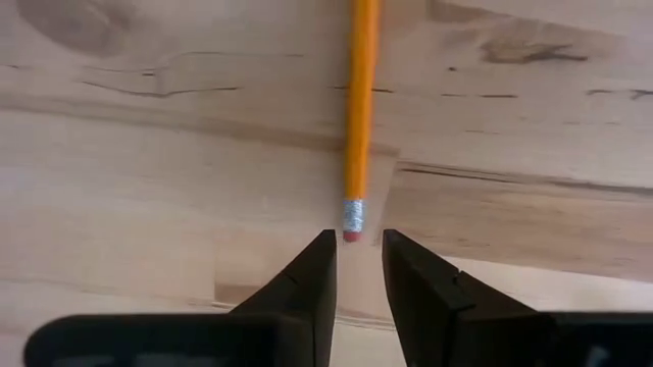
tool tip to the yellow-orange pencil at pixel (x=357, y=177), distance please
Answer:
2.1 centimeters
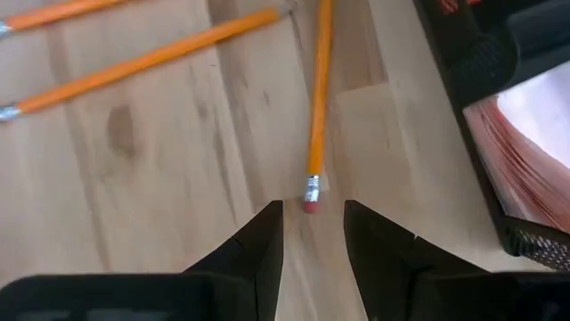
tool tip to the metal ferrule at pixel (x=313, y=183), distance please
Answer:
4.5 centimeters
